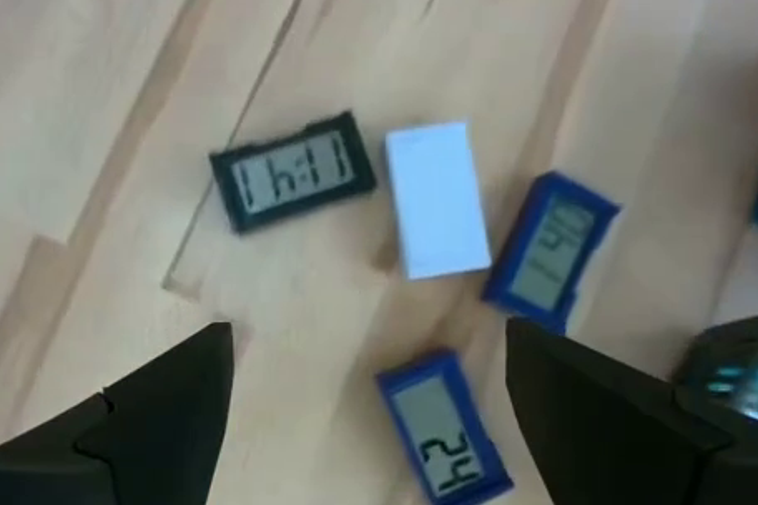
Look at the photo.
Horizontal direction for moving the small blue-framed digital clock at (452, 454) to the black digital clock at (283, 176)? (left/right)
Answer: left
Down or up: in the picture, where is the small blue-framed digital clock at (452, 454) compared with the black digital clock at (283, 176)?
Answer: down
